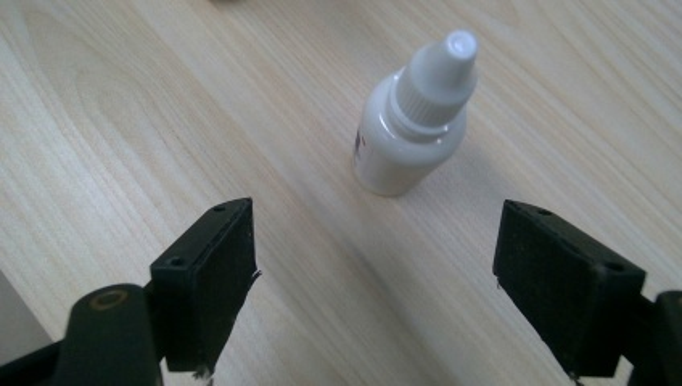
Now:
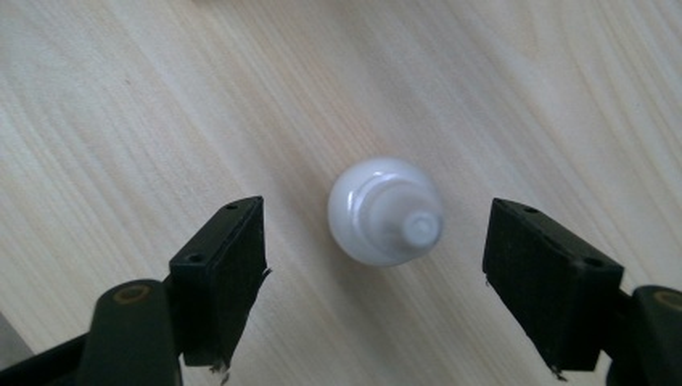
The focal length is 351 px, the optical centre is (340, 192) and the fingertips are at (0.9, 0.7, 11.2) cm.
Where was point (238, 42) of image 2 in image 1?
[258, 36]
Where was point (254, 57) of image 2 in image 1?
[273, 46]
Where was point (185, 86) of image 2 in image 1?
[212, 75]
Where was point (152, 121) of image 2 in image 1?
[182, 108]
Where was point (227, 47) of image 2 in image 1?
[248, 41]
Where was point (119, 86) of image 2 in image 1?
[152, 81]
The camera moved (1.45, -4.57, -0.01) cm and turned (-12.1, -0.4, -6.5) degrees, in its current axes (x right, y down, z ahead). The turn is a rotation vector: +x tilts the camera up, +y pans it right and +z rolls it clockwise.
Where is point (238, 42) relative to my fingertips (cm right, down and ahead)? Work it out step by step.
Same point in image 1: (258, 36)
Lens distortion: small
Corrected for the turn = (258, 36) rotated by (12.1, 0.4, 6.5) degrees = (275, -73)
Disparity in y = -73 - 42 = -115 px
Pixels from centre = -73 - 192 = -265 px
Depth = (focal length * move down - pixels from centre * move ahead) / disparity = (351 * (-4.57) - (-265) * (-0.01)) / (-115) = (-1604.07 - 2.65) / (-115) = -1606.72 / (-115) = 14.0 cm
Right of the camera = (x - centre x) * depth / focal length = (238 - 340) * 14.0 / 351 = -4.1 cm
Down from the camera = (y - centre y) * depth / focal length = (42 - 192) * 14.0 / 351 = -6.0 cm
Offset = (right, down, depth) - fingertips = (-4.1, -6.0, 14.0) - (0.9, 0.7, 11.2) = (-5.0, -6.7, 2.8) cm
Between the fingers? no
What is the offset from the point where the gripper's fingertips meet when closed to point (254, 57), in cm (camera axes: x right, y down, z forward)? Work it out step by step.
Same point in image 1: (273, 46)
Lens distortion: small
Corrected for the turn = (273, 46) rotated by (12.1, 0.4, 6.5) degrees = (291, -58)
Disparity in y = -58 - 57 = -115 px
Pixels from centre = -58 - 192 = -250 px
Depth = (focal length * move down - pixels from centre * move ahead) / disparity = (351 * (-4.57) - (-250) * (-0.01)) / (-115) = (-1604.07 - 2.5) / (-115) = -1606.57 / (-115) = 14.0 cm
Right of the camera = (x - centre x) * depth / focal length = (254 - 340) * 14.0 / 351 = -3.4 cm
Down from the camera = (y - centre y) * depth / focal length = (57 - 192) * 14.0 / 351 = -5.4 cm
Offset = (right, down, depth) - fingertips = (-3.4, -5.4, 14.0) - (0.9, 0.7, 11.2) = (-4.3, -6.1, 2.8) cm
Between the fingers? no
